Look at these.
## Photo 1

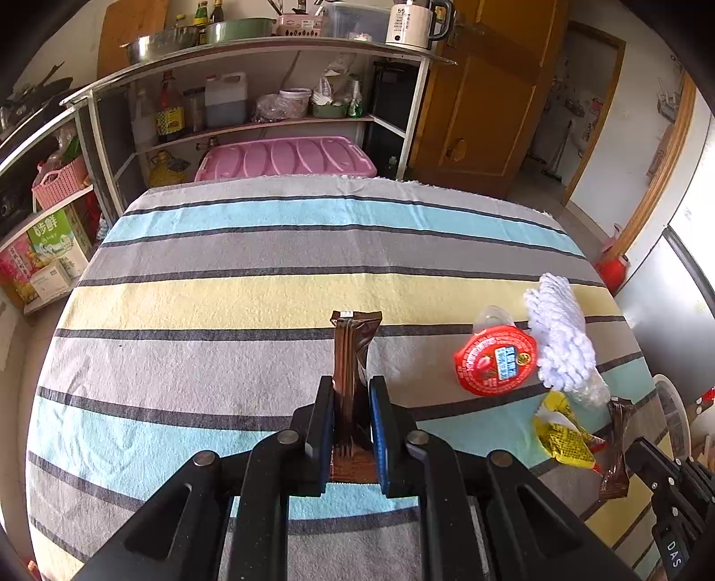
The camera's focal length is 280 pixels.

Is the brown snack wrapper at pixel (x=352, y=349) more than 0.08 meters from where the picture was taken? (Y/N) Y
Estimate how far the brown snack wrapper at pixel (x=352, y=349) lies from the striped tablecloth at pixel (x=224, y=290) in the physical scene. 0.101 meters
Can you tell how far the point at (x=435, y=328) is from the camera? 0.168 meters
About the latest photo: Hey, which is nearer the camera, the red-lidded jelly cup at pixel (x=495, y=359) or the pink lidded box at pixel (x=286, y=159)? the red-lidded jelly cup
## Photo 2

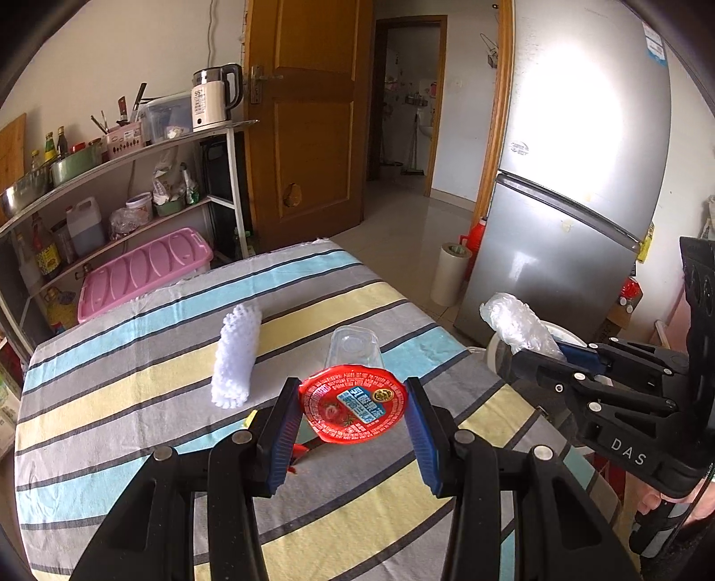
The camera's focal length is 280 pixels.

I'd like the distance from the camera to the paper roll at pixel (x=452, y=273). 1.035 meters
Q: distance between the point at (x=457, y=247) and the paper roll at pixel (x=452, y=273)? 0.122 meters
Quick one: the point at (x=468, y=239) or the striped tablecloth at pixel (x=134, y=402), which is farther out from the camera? the point at (x=468, y=239)
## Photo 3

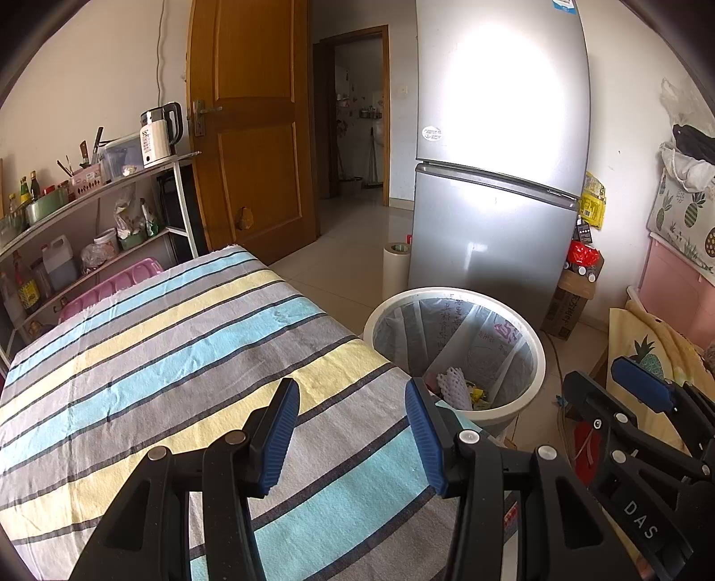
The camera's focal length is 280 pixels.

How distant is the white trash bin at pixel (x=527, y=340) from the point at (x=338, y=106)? 3.428 meters
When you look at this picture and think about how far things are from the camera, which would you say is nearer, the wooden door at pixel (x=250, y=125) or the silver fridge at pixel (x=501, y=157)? the silver fridge
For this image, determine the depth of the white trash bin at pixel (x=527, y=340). 0.325 meters
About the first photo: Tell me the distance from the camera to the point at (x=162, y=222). 0.202 meters
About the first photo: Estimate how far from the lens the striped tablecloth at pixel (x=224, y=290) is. 0.165 meters
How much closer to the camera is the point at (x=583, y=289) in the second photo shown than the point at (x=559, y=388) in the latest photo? 0.182 meters
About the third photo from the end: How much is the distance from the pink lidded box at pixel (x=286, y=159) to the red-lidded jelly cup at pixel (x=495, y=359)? 0.809 meters
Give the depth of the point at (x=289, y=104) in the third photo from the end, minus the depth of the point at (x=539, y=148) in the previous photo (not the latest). 0.276 meters
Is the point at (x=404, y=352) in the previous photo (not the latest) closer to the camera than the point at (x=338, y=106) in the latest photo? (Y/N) Y
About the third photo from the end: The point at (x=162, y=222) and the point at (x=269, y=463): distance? 0.244 meters
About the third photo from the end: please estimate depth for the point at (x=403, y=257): 0.206 meters
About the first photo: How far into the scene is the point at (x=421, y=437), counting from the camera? 0.078 meters
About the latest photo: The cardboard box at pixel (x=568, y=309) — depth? 0.887 meters
